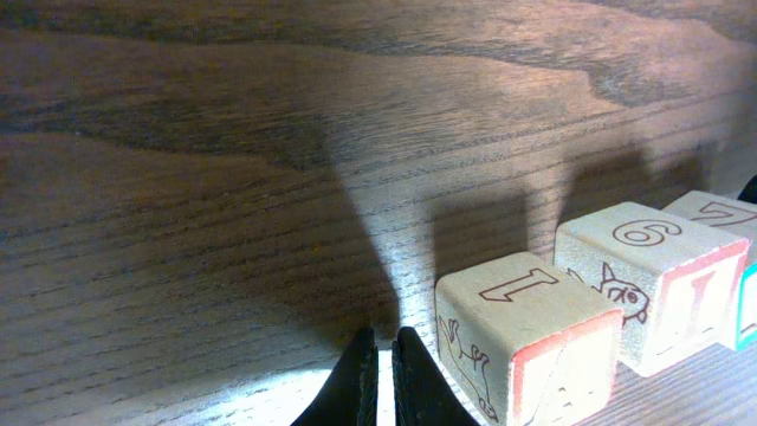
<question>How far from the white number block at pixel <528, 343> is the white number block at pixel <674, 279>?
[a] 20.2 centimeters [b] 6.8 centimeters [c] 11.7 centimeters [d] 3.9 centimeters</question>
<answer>[d] 3.9 centimeters</answer>
